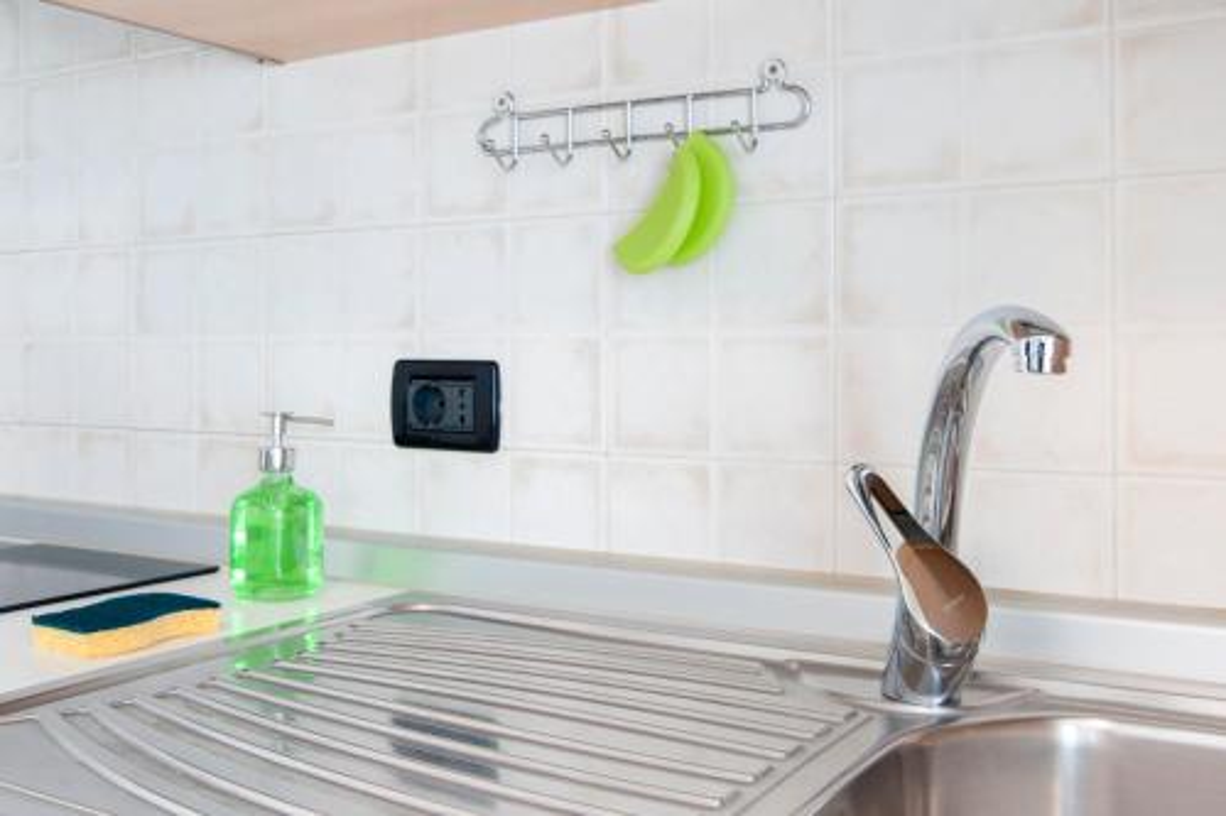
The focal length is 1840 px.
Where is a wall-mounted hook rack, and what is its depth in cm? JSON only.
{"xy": [628, 128], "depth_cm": 144.9}
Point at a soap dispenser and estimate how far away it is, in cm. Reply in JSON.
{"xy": [278, 525], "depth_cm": 148.1}
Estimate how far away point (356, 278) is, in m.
1.61
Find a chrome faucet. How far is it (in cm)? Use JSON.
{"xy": [942, 488], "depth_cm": 122.0}
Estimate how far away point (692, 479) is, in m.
1.43
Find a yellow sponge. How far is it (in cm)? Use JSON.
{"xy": [126, 623], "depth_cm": 130.8}
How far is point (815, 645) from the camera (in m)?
1.32
